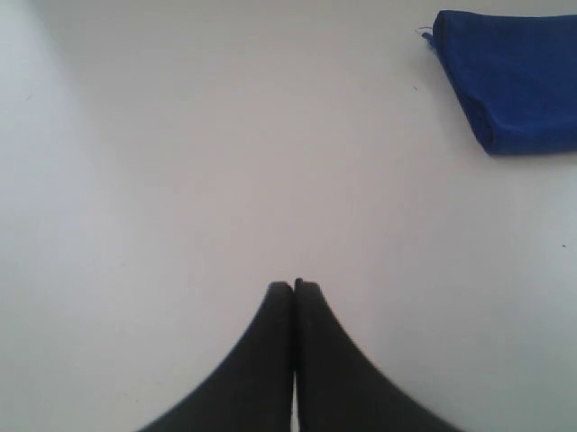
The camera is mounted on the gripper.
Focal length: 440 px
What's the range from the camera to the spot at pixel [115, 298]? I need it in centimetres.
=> 25.8 cm
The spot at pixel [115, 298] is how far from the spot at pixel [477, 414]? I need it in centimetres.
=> 19.7 cm
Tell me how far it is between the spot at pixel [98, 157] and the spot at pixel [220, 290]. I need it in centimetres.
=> 17.3 cm
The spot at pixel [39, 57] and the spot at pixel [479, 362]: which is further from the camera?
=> The spot at pixel [39, 57]
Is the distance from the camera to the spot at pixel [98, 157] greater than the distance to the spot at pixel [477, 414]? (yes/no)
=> Yes
